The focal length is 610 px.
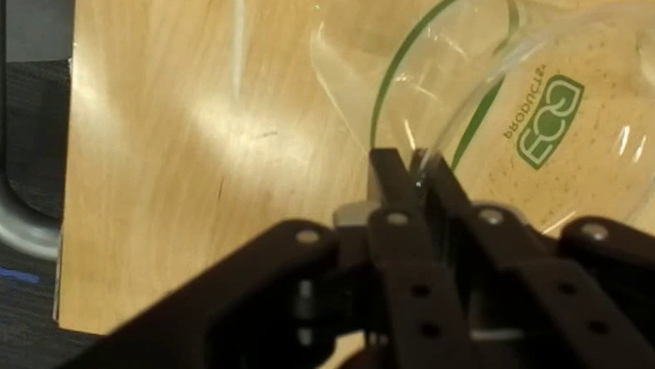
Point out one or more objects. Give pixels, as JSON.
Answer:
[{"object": "cup", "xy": [549, 118]}]

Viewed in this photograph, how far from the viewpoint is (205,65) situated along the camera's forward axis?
27.0 cm

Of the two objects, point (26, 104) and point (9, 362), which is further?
point (9, 362)

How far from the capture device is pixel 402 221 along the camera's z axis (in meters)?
0.127

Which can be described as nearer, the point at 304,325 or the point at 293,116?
the point at 304,325

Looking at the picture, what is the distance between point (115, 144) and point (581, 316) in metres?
0.245

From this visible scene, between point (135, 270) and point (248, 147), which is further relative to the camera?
point (135, 270)

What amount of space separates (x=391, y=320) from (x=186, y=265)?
0.836 ft

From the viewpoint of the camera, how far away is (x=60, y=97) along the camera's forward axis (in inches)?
48.89

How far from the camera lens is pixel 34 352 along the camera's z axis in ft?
5.269

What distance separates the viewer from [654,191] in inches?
12.38

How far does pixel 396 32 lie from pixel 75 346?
1586 mm

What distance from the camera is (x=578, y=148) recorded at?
0.293 meters

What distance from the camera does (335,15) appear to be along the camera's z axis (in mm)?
258

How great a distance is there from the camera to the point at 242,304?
99mm

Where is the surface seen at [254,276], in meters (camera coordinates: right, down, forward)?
(-0.013, 0.016, 0.106)

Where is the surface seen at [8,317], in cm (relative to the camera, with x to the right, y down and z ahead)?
(-81.0, 33.8, 154.1)

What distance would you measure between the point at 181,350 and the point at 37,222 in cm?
29.2
